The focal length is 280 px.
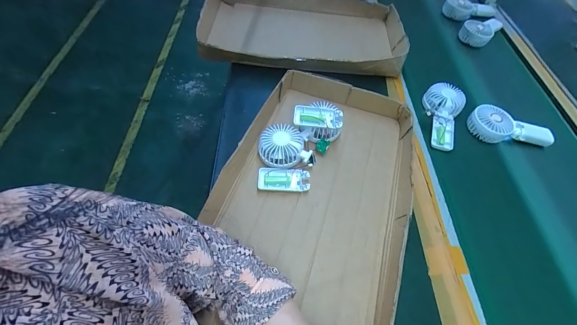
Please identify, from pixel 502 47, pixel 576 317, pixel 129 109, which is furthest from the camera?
pixel 129 109

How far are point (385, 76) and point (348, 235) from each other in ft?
1.428

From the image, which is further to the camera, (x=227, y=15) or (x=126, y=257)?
(x=227, y=15)

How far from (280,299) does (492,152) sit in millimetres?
573

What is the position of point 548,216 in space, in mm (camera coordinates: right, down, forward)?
(506, 106, 536)

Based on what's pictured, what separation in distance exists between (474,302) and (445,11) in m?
0.904

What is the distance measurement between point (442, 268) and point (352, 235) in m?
0.153

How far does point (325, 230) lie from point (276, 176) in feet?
0.432

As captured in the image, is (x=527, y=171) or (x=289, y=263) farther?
(x=527, y=171)

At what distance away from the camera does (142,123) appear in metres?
1.356

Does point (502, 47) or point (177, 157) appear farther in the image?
point (177, 157)

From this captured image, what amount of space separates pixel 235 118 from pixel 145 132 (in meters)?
0.935

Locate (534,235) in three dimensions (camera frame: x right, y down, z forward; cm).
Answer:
(46.3, 13.8, 51.8)

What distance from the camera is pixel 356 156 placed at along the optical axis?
581mm

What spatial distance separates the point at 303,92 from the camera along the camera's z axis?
25.67 inches

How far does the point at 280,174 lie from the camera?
1.699ft

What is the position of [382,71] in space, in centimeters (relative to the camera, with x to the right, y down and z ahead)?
(23.4, -22.6, 68.5)

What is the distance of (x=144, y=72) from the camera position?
1434 millimetres

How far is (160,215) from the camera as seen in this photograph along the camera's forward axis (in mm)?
276

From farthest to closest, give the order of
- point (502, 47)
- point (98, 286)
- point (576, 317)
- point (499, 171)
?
point (502, 47) > point (499, 171) > point (576, 317) > point (98, 286)

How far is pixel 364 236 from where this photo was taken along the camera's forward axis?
0.475 m

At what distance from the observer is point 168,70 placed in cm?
148.2

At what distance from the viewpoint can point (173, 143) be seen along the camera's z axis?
1383 mm
